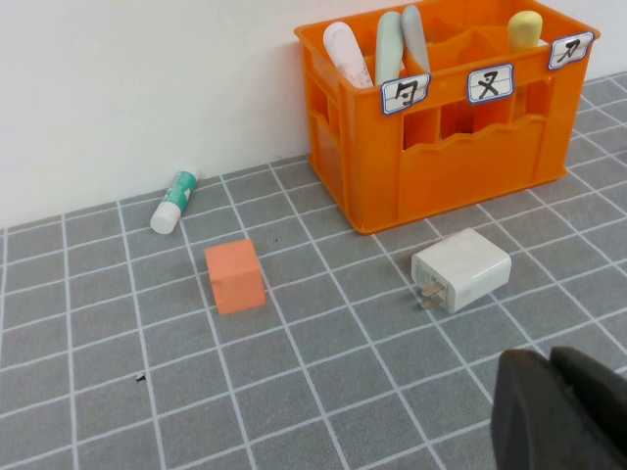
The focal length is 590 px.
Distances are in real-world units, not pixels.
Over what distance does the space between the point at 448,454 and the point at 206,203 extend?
32.2 centimetres

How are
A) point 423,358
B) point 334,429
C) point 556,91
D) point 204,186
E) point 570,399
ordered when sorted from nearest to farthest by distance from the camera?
point 570,399
point 334,429
point 423,358
point 556,91
point 204,186

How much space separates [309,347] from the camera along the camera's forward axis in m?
0.407

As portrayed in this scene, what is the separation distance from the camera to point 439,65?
0.488m

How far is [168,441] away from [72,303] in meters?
0.160

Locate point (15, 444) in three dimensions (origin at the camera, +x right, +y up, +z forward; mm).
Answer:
(-181, -124, 366)

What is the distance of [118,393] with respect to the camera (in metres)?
0.390

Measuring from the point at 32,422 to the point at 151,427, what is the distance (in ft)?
0.256

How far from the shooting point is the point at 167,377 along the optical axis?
1.303 ft

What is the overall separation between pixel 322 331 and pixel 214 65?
25.7 cm

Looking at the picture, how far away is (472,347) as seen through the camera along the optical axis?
1.300ft

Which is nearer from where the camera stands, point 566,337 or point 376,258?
point 566,337

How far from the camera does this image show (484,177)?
498 mm

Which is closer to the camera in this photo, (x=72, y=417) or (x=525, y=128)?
(x=72, y=417)

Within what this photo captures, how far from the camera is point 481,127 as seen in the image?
0.478m

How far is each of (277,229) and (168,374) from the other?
0.168 meters

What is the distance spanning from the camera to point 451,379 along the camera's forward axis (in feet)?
1.237

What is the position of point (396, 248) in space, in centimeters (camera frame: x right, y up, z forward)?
(7.0, -0.5, 48.3)

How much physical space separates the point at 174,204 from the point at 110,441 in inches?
8.92

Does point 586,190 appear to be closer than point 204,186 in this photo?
Yes

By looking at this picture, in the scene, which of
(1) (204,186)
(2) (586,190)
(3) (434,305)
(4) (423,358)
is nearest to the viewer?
(4) (423,358)

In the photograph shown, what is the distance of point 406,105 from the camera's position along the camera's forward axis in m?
0.421

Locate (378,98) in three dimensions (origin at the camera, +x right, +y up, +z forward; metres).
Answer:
(0.047, 0.100, 0.411)
